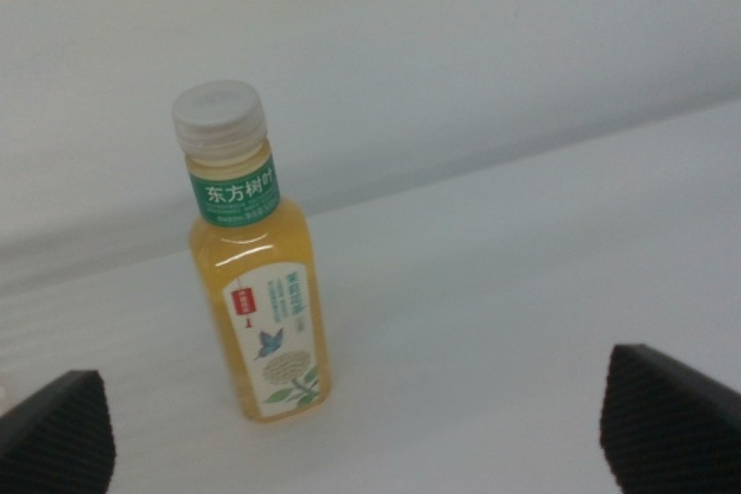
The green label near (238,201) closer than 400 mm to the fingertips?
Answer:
yes
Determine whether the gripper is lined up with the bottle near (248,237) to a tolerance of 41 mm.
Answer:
no
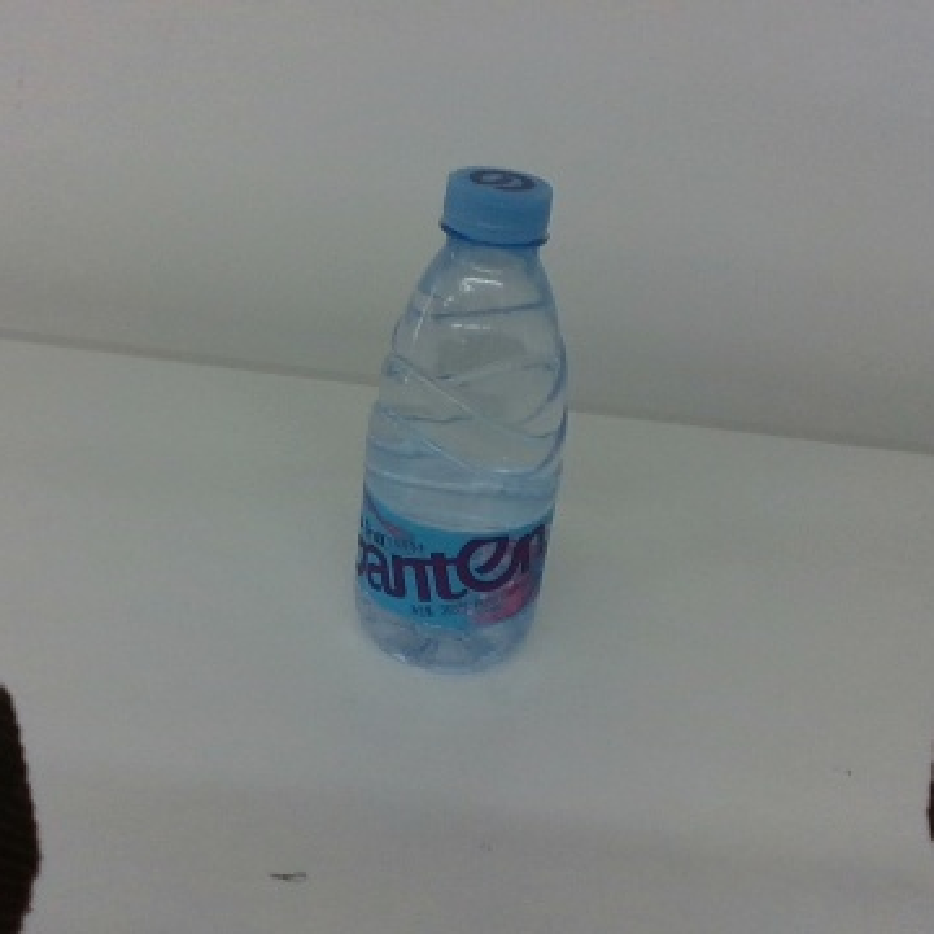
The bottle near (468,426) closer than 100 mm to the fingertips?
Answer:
no
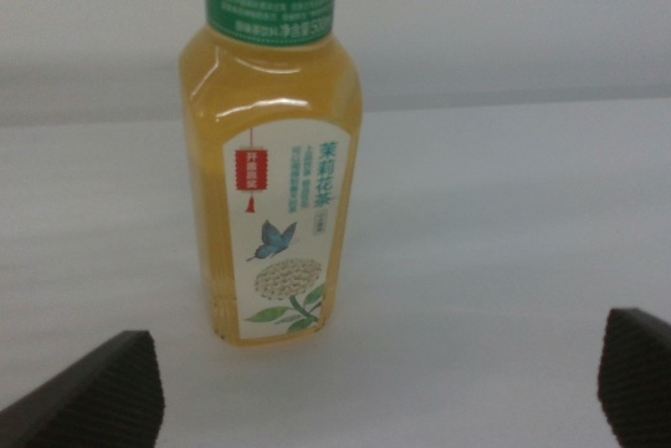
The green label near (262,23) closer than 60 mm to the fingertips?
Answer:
no
